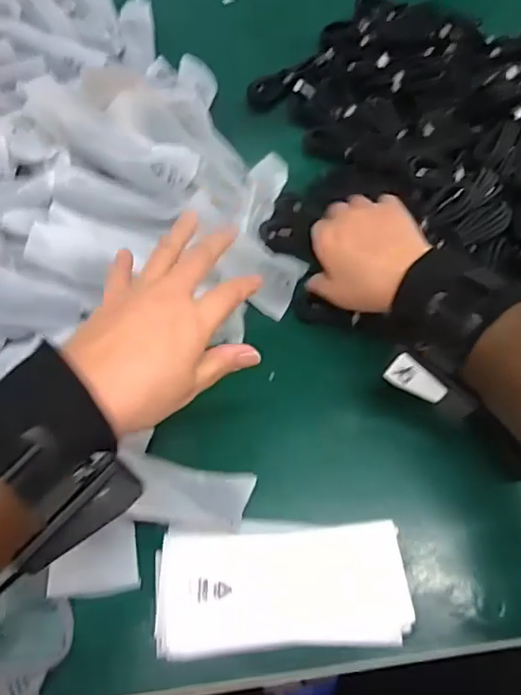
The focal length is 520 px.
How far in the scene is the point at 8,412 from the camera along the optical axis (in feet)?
0.78

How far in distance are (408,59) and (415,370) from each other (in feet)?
1.32

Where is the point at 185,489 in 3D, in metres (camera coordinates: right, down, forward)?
(-0.059, 0.111, 0.408)

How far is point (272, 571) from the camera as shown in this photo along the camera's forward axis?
396mm

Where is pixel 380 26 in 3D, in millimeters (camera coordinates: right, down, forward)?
(138, -371, 605)

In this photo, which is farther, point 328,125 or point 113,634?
point 328,125

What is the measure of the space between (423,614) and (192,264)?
0.960 feet

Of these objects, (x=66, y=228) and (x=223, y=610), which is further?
(x=66, y=228)

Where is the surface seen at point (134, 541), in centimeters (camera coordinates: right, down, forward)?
(-9.8, 15.1, 40.8)

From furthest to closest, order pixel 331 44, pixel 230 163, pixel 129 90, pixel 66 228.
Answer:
pixel 331 44, pixel 230 163, pixel 129 90, pixel 66 228

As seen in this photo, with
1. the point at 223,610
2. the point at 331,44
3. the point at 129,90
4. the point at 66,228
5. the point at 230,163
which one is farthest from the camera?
the point at 331,44

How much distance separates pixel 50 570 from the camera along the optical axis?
37.9 cm

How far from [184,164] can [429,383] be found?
0.949 ft

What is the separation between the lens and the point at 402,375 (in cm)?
37.9

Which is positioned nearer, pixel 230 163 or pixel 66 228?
pixel 66 228

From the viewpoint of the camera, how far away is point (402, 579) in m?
0.38

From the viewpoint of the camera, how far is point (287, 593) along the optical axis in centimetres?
39.0

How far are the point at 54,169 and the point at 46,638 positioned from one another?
0.37m

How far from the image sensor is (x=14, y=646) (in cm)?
37.5

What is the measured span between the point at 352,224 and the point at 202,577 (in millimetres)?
290

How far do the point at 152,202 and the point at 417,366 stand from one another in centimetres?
27.2

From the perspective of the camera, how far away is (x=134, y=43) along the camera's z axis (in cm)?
64.4

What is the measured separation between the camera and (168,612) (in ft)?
1.24
